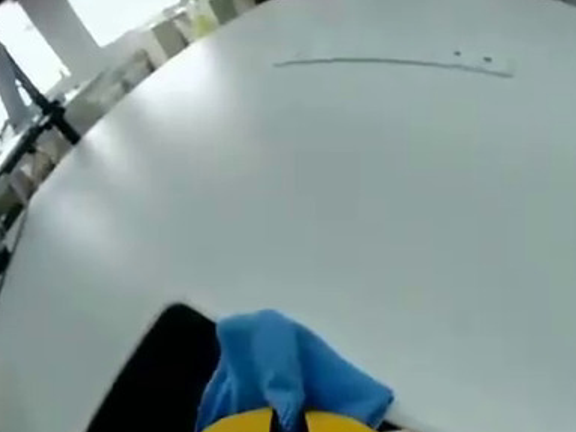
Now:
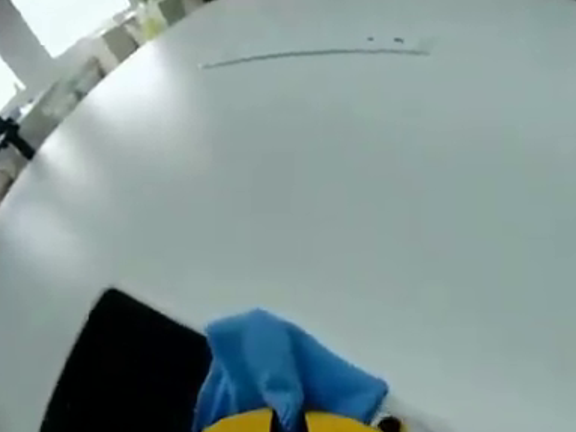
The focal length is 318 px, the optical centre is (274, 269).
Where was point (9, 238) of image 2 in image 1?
[46, 224]
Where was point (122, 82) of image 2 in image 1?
[171, 78]
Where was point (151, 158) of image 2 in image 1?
[211, 155]
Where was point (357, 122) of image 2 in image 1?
[443, 140]
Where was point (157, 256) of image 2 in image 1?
[219, 265]
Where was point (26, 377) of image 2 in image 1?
[52, 377]
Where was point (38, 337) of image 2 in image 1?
[70, 337]
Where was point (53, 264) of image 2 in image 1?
[93, 257]
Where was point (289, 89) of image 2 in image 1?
[366, 96]
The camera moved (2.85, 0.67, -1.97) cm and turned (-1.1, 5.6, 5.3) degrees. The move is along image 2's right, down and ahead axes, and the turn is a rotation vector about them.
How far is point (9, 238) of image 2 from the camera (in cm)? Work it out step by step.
Match in image 1: (46, 224)
Lens distortion: too large to triangulate
Estimated depth ~ 36.0 cm
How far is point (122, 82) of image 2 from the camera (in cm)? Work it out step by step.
Match in image 1: (171, 78)
Lens distortion: too large to triangulate
Estimated depth ~ 51.5 cm
